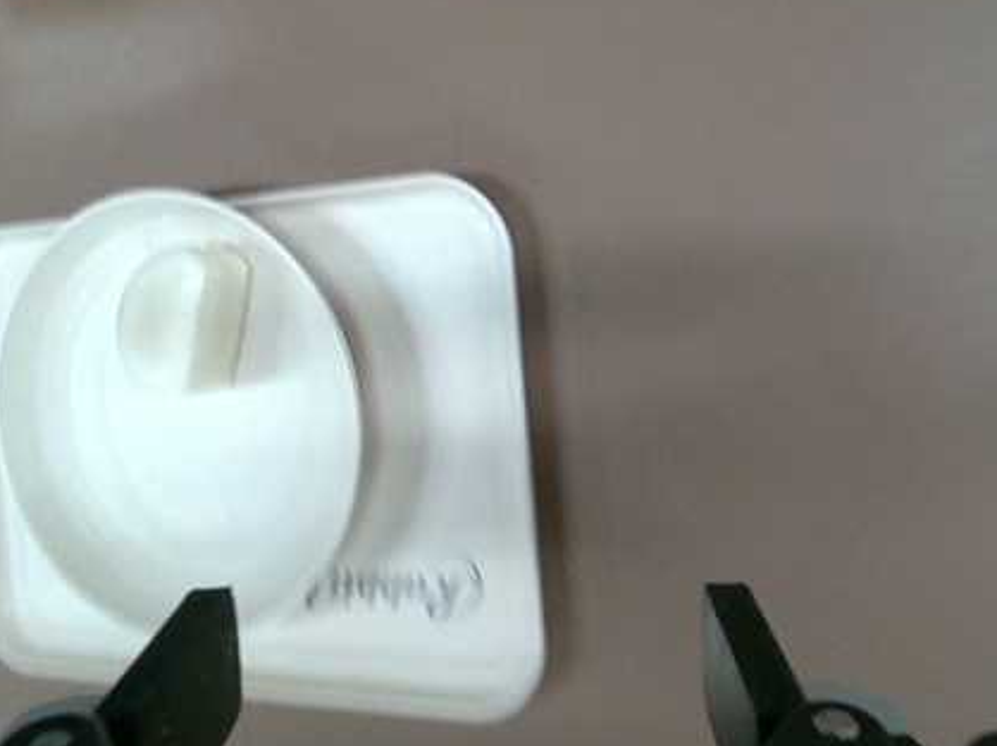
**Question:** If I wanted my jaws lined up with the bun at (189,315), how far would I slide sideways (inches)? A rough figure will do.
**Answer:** 5in left

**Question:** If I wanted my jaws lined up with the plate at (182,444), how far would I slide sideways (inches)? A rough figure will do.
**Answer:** 6in left

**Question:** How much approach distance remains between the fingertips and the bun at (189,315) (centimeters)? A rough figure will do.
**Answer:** 21cm

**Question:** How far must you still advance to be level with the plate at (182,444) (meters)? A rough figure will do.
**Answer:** 0.26m

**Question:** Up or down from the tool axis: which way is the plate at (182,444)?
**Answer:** down

